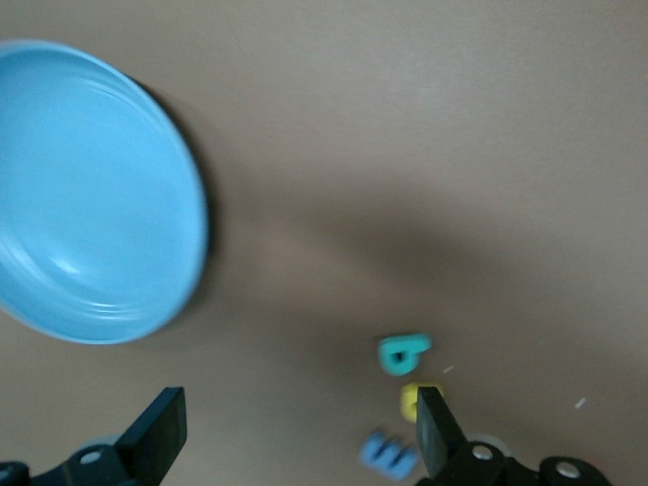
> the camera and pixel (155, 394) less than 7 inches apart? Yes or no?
No.
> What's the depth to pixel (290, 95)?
9.4 inches.
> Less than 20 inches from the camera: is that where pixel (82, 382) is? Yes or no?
Yes.
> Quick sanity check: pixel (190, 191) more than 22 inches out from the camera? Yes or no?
No.
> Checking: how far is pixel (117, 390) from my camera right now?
12.7 inches.
